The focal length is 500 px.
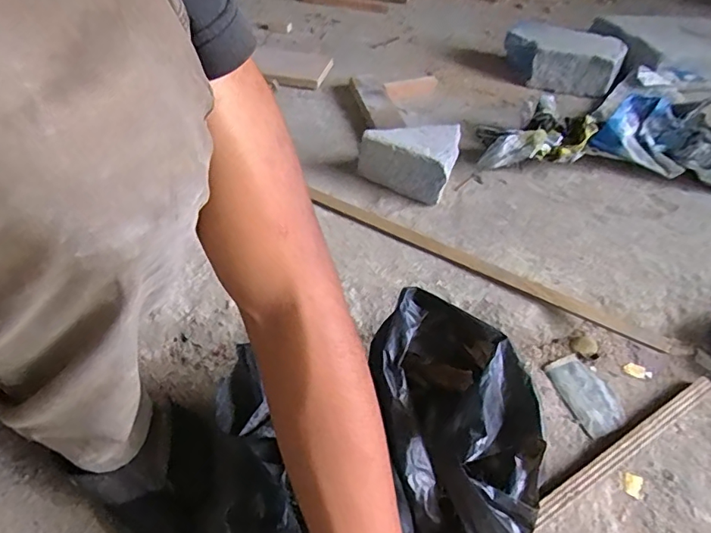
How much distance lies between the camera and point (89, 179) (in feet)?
0.447

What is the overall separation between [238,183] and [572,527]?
42.5cm

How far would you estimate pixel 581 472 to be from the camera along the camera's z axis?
470mm

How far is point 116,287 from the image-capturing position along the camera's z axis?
178 millimetres

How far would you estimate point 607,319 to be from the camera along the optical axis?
56.5cm

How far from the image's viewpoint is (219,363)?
0.550m

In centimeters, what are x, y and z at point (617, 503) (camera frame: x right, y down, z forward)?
(24.4, 22.1, 47.4)

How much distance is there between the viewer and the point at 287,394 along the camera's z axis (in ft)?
0.992

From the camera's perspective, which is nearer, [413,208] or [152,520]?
[152,520]

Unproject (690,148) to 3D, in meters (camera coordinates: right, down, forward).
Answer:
(0.493, -0.175, 0.753)

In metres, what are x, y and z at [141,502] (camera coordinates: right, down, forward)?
(-0.180, 0.198, 0.414)

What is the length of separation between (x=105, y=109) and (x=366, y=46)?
1.009 metres

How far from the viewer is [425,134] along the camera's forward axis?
0.691 m

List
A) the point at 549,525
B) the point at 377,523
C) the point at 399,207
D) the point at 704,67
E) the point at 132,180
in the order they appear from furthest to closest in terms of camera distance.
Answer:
the point at 704,67, the point at 399,207, the point at 549,525, the point at 377,523, the point at 132,180

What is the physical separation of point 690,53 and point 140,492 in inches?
44.90

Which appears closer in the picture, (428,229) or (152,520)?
(152,520)

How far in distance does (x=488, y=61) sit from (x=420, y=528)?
911mm

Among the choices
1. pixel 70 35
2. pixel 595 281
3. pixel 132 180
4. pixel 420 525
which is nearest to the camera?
pixel 70 35

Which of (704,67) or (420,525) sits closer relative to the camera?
(420,525)

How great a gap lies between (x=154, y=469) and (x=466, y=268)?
401 mm

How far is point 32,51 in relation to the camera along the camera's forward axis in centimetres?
12.0

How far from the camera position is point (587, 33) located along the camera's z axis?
3.271ft

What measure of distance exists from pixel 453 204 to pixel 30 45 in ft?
2.055
